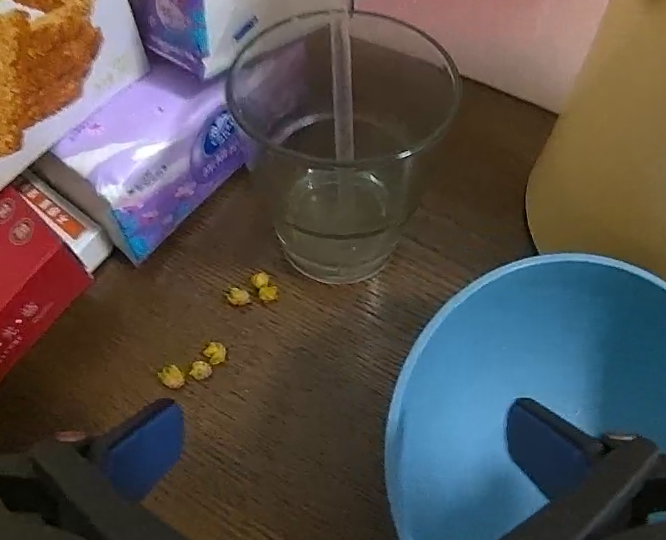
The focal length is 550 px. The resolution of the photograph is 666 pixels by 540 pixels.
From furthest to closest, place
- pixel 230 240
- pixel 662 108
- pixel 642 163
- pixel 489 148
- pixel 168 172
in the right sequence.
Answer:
pixel 489 148, pixel 230 240, pixel 168 172, pixel 642 163, pixel 662 108

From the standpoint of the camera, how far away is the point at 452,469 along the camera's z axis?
208mm

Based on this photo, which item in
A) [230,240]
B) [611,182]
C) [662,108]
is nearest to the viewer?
[662,108]

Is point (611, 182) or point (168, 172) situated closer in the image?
point (611, 182)

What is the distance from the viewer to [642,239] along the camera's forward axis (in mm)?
208

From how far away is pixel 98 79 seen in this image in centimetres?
22.9

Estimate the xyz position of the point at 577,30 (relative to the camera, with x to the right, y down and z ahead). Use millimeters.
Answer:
(149, -147, 292)

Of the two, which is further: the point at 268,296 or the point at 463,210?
the point at 463,210

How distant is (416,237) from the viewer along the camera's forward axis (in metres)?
0.284

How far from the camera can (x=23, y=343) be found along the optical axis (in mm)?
220

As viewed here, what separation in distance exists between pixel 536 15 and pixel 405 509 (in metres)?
0.290

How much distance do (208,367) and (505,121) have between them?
9.06 inches

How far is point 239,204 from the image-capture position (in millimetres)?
292

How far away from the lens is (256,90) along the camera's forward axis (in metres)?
0.215

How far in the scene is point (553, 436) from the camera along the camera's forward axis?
11.0 cm

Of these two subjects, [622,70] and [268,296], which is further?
[268,296]

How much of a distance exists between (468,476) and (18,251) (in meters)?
0.211

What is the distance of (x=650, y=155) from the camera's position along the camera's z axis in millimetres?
182

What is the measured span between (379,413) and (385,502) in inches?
1.59

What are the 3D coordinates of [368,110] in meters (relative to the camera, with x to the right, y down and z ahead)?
(0.015, -0.070, 0.234)

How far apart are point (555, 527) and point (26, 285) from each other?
21.2cm

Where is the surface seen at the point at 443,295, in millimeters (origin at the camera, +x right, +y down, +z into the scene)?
(54, 12, 269)

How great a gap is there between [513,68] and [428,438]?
0.245 m
